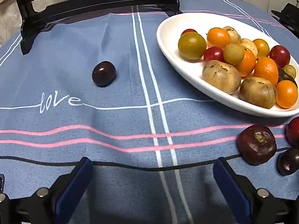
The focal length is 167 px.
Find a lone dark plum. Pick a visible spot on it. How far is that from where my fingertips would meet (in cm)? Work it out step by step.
Where the fingertips would meet: at (151, 155), depth ≈ 13.1 cm
Lone dark plum: at (104, 74), depth ≈ 18.4 cm
Forward = object depth − fingertip depth = 18.4 − 13.1 = 5.3 cm
Right of the fingertips ≈ -5.5 cm
Down from the fingertips ≈ -8.0 cm
Straight-line distance = √(forward² + right² + down²) = √(5.3² + (-5.5)² + (-8.0)²) = 11.1 cm
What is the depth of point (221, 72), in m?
0.159
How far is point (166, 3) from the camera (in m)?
0.328
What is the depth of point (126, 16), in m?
0.328
